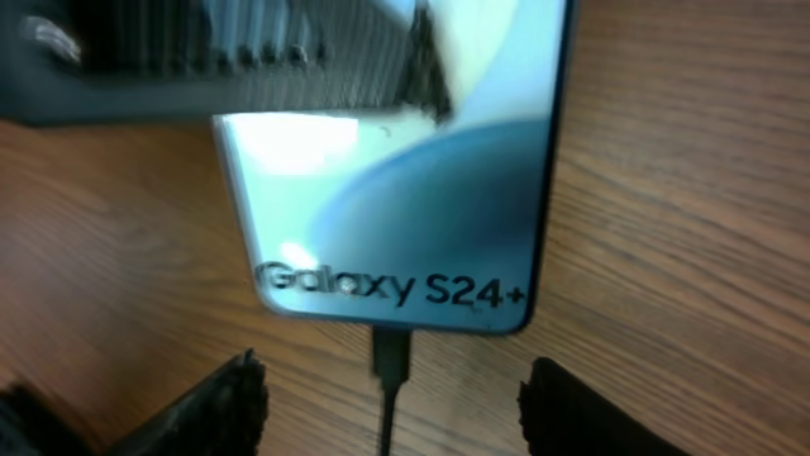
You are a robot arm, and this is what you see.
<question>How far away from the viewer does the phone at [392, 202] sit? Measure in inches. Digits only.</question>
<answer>3.7</answer>
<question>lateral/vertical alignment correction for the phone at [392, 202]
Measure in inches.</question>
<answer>0.1 to the left and 1.5 up</answer>
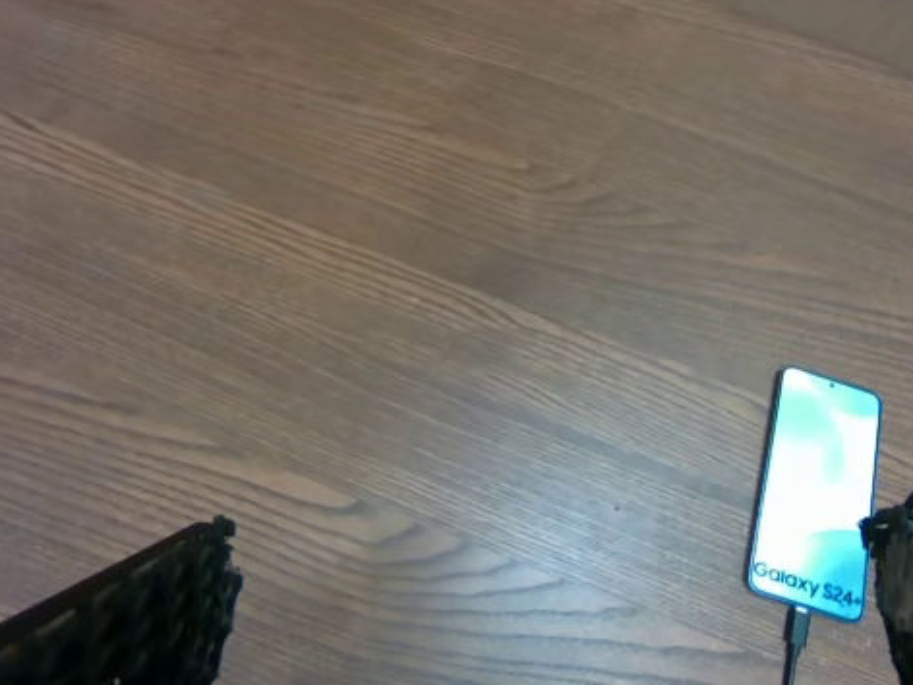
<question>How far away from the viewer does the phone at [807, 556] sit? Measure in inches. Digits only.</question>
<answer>15.8</answer>
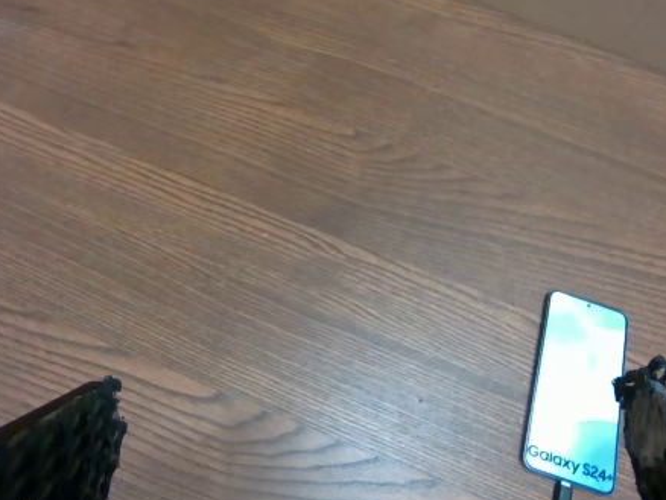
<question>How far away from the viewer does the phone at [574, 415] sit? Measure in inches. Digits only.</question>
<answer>16.1</answer>
